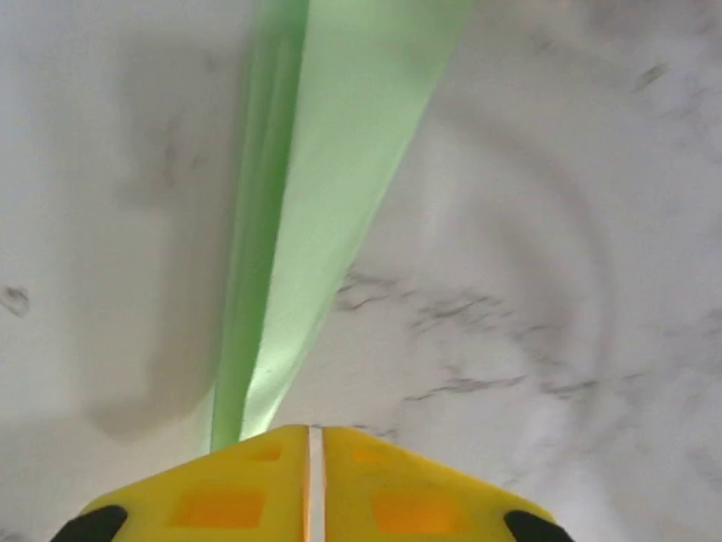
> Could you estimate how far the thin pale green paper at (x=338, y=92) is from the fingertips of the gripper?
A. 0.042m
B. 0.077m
B
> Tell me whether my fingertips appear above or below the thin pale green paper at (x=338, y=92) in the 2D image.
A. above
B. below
B
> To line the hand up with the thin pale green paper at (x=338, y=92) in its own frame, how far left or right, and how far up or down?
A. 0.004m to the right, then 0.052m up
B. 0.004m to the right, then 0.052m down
A
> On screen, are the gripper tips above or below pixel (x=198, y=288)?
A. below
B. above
A
